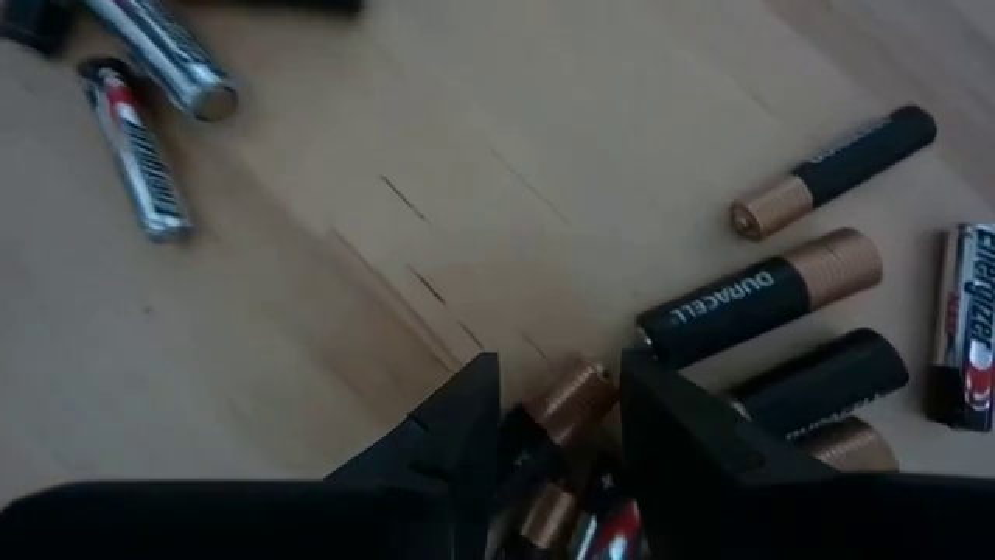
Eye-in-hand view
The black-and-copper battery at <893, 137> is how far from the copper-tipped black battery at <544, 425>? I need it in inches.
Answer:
Straight line: 3.7 in.
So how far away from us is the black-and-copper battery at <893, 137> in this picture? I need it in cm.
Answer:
The black-and-copper battery at <893, 137> sits about 10.6 cm away.
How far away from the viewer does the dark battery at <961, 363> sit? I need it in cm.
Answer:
About 10.6 cm from the camera.
